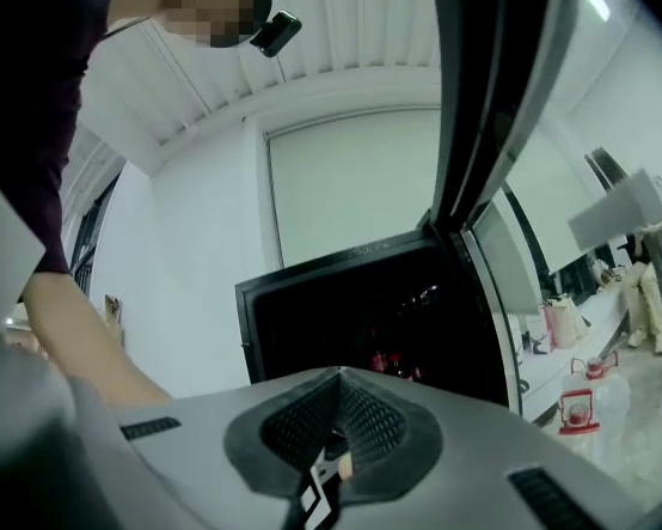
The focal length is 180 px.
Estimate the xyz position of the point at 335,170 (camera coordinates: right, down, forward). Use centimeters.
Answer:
(2.5, -66.1, 119.4)

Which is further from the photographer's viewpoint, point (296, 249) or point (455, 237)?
point (296, 249)

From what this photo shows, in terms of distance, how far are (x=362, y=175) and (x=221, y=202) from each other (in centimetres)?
93.4

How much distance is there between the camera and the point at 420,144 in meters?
1.213

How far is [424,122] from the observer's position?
4.249 feet

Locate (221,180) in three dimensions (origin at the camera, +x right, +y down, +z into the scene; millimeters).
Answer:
(-758, -594, 1104)

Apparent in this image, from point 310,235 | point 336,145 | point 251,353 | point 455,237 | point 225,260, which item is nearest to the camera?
point 455,237

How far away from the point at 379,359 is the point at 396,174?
116.2 cm

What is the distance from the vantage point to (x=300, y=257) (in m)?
1.014

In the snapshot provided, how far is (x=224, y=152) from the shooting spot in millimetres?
1211

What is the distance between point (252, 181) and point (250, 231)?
359 mm

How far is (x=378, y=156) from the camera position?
47.27 inches

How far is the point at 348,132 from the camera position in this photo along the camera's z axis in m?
1.314

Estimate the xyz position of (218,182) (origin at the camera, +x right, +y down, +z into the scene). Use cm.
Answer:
(-78.6, -58.0, 110.4)

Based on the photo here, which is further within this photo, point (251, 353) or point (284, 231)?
point (284, 231)

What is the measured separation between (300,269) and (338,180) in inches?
41.21

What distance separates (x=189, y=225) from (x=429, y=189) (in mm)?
1612

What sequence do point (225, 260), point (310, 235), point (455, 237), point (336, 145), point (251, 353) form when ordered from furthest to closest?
point (336, 145)
point (310, 235)
point (225, 260)
point (251, 353)
point (455, 237)

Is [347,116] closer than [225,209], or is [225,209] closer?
[225,209]

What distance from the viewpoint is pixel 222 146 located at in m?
1.244

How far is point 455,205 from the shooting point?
160mm

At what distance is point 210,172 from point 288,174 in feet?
1.958

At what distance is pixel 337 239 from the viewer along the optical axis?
3.376 feet
